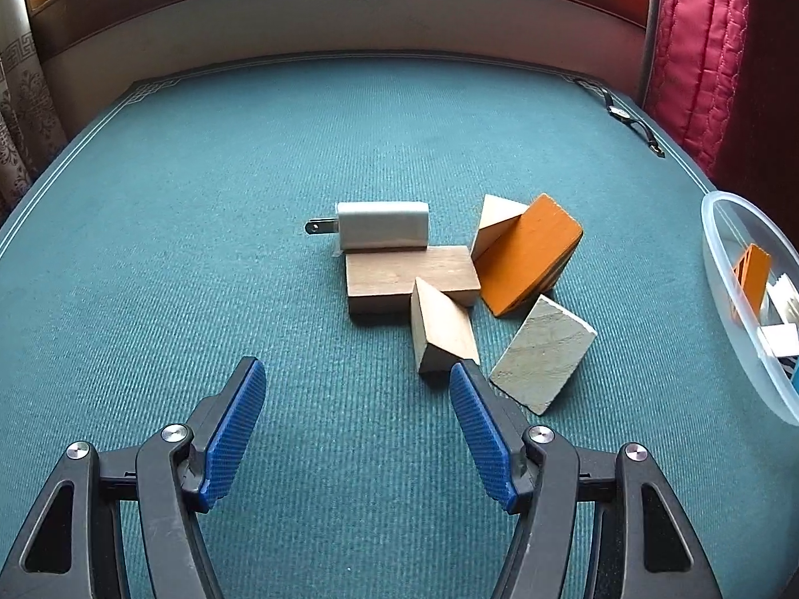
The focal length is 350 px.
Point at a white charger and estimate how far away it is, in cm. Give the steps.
Location: (383, 226)
Endpoints: (305, 227), (428, 225)
Span in the image = sqrt((428 - 305)^2 + (227 - 225)^2) = 123 px
Physical span: about 5.9 cm
Distance from the camera = focal length * physical span / span in the image = 350 * 5.9 / 123 = 16.8 cm
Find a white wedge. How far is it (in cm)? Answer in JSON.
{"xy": [544, 352], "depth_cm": 12.5}
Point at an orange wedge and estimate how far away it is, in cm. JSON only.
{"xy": [526, 255], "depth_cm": 15.2}
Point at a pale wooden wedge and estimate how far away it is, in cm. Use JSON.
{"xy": [440, 332], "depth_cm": 12.9}
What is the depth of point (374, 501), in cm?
10.7
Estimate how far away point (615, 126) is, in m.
0.30
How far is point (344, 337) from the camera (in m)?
0.15
